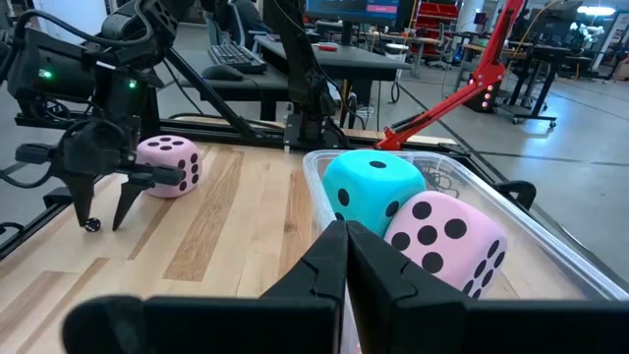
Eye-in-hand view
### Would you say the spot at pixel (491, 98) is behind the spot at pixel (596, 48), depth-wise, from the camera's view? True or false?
False

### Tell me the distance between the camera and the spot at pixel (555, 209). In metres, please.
2.34 m

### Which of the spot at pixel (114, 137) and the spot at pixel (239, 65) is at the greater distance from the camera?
The spot at pixel (239, 65)

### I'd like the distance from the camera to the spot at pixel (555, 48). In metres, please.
3.57 m

